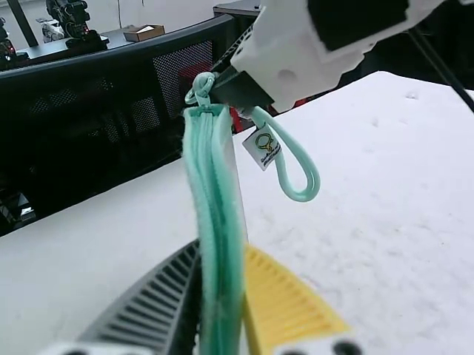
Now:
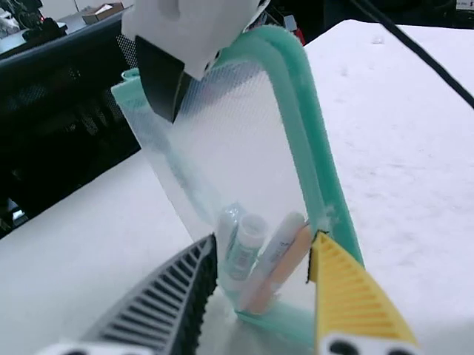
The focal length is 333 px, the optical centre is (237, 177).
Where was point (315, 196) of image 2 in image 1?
moved
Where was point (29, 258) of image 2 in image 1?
[28, 260]
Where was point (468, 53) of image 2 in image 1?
out of view
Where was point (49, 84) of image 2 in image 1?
[83, 91]
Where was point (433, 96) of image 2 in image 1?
[465, 159]
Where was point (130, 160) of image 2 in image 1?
[147, 177]
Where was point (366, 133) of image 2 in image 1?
[392, 187]
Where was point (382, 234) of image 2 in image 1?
[402, 298]
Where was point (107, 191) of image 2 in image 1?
[119, 204]
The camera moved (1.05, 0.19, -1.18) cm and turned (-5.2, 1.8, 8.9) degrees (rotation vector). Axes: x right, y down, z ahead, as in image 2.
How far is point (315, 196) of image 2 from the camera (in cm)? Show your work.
Match in image 1: it moved, so can't triangulate
Estimated depth: about 15.5 cm
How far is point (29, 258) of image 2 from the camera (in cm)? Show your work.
Match in image 1: (28, 260)
Lens distortion: small
With the camera's turn undone = (28, 260) rotated by (5.2, -1.8, -8.9) degrees = (31, 262)
Disparity in y = 262 - 258 = 4 px, too small to triangulate
Estimated depth: about 43.5 cm
